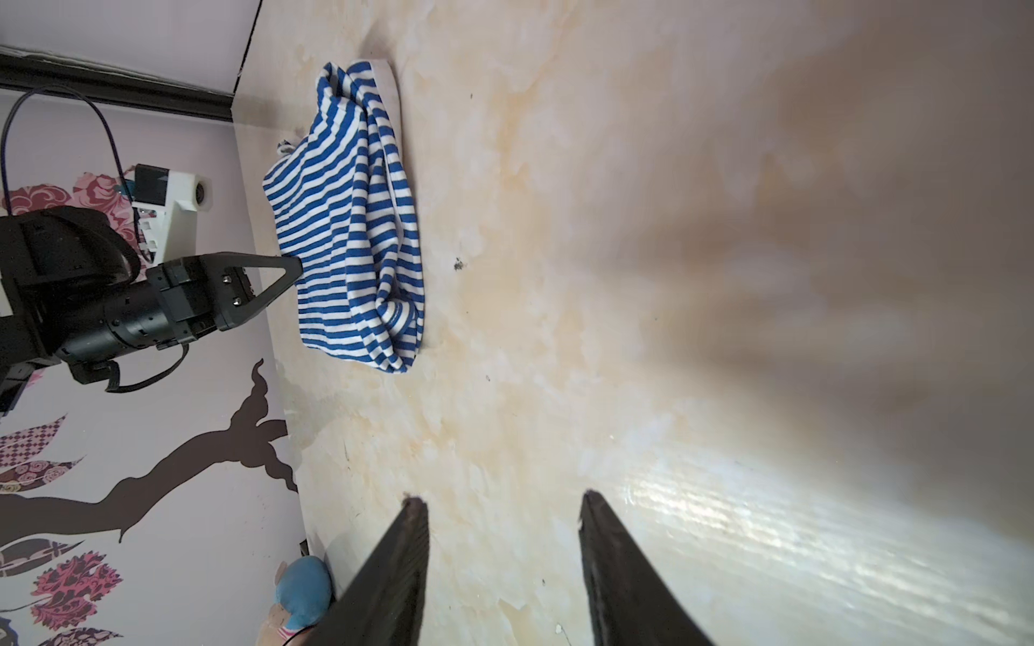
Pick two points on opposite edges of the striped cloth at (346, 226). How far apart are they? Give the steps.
Physical span ≈ 17.9 cm
Edge pixels: (317, 113), (383, 369)
Span in pixels = √((383 - 317)² + (369 - 113)²) = 264 px
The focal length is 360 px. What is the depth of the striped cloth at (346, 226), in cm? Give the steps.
Distance = focal length · physical span / span in pixels = 360 · 17.9 / 264 = 24.4 cm
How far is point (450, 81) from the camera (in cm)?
18.2
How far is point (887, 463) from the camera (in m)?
0.09
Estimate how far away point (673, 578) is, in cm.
13.2
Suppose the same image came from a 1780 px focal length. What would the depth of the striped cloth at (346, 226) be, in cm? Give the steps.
Distance = focal length · physical span / span in pixels = 1780 · 17.9 / 264 = 120.7 cm
